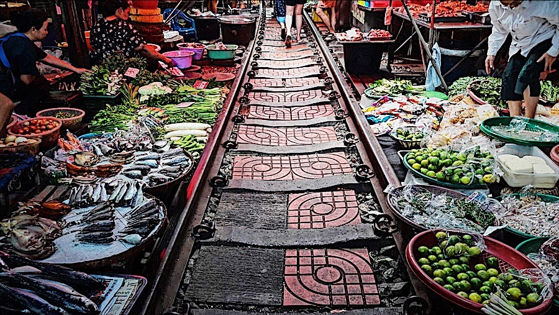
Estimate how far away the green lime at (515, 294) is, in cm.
227.3
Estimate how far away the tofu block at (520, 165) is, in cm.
366.8
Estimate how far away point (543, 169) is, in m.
3.633
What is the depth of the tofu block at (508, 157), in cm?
385.5
